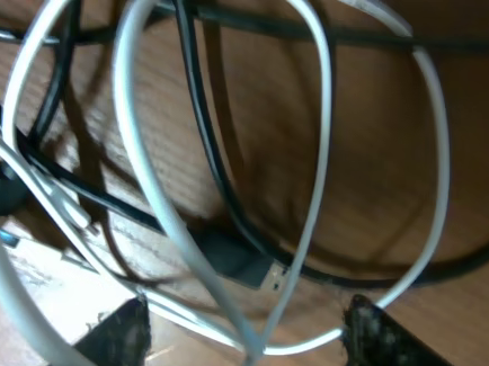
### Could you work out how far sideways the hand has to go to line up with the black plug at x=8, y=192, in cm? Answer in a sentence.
The left/right displacement of the black plug at x=8, y=192 relative to the tool tip is 7.7 cm left.

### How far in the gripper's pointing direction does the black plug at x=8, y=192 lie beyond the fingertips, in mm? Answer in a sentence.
The gripper's remaining advance to be level with the black plug at x=8, y=192 is 40 mm.

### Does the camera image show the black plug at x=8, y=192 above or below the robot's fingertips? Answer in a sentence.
In the camera image, the black plug at x=8, y=192 is above the robot's fingertips.

